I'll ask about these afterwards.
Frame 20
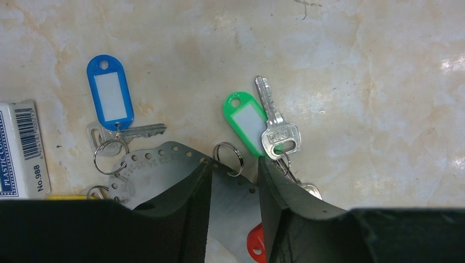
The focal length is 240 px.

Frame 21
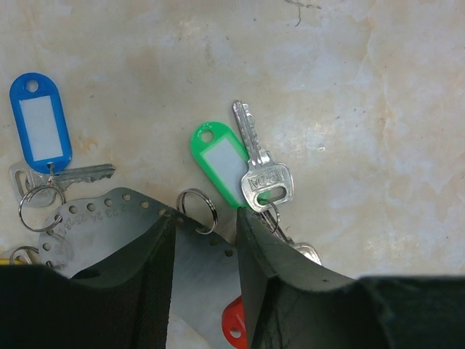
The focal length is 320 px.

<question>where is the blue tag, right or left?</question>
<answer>left</answer>
